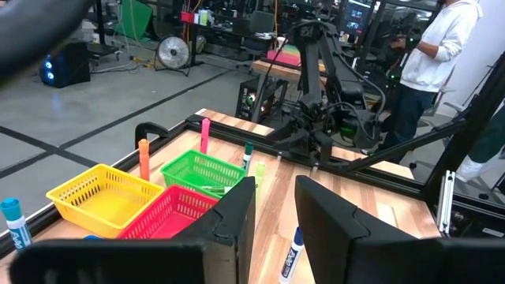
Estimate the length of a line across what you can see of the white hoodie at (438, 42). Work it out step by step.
Actual size ≈ 25.6 cm
Opposite edges: (423, 34), (459, 53)
Size in pixels = √((459 − 423)² + (53 − 34)²) = 41 px
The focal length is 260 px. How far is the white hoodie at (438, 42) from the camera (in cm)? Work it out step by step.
Depth = focal length × actual size / size in pixels = 260 × 25.6 / 41 = 162.3 cm
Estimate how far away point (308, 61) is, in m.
0.704
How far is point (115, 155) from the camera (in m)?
2.027
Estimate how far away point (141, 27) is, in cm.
460.6
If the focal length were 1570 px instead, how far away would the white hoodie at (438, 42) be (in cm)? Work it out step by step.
Depth = focal length × actual size / size in pixels = 1570 × 25.6 / 41 = 980.3 cm
